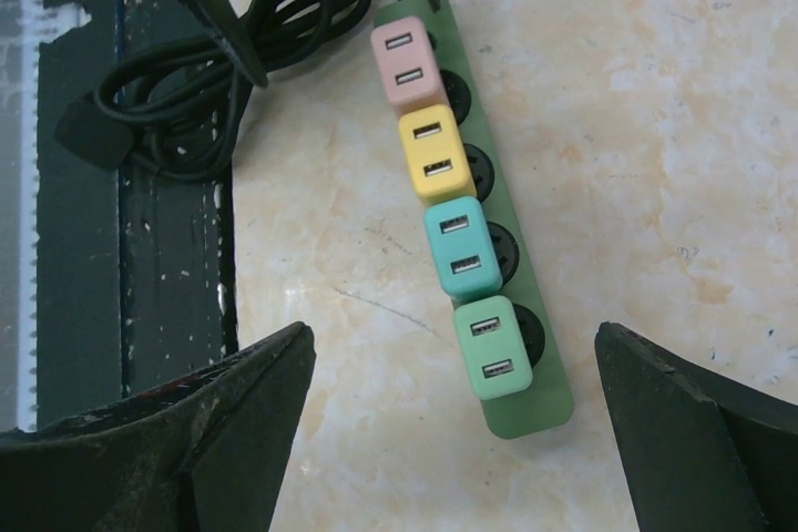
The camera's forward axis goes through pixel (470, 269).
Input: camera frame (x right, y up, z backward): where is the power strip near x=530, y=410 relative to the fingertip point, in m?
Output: 0.036, -0.054, -0.105
